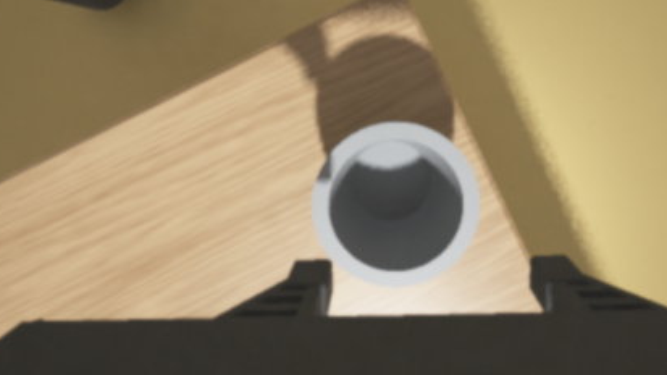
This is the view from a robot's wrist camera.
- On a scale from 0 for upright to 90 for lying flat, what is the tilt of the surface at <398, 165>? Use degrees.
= 90
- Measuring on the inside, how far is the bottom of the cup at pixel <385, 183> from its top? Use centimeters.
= 3.8
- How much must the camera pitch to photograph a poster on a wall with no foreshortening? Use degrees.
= 78
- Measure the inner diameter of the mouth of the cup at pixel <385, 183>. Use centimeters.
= 3.9
